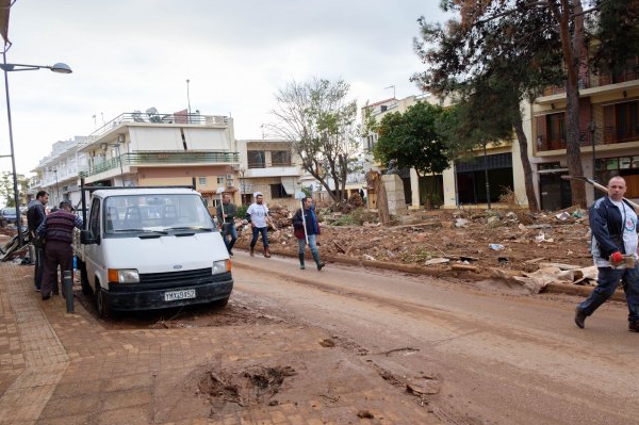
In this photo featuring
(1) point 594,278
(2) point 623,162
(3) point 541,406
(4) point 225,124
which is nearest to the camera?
(3) point 541,406

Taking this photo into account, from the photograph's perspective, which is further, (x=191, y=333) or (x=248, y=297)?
(x=248, y=297)

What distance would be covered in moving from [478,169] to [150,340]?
36.6 m

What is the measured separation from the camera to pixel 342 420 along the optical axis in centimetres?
382

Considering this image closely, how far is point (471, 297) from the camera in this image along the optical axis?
8.45 meters

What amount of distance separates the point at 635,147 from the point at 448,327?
29.6m

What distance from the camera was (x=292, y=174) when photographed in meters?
55.7

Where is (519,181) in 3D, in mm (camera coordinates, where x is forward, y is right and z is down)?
(36446, 14235, -2203)

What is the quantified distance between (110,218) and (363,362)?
15.7 feet

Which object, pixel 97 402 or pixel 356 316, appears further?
pixel 356 316

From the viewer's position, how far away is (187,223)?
321 inches

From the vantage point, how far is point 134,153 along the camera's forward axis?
141 feet

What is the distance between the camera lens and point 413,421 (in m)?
3.83

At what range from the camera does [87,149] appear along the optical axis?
53508 mm

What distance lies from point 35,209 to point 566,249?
11.4m

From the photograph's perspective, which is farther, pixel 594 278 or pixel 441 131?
pixel 441 131

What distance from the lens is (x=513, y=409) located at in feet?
13.2

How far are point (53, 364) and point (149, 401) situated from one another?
1533 millimetres

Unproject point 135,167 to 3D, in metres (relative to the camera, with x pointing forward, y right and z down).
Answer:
(43.01, -15.43, -3.76)

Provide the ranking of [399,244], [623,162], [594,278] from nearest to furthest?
1. [594,278]
2. [399,244]
3. [623,162]

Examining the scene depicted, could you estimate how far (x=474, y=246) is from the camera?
1286cm

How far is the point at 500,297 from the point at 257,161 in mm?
48007

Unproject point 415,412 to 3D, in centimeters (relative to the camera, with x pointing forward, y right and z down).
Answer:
(397, 75, 156)
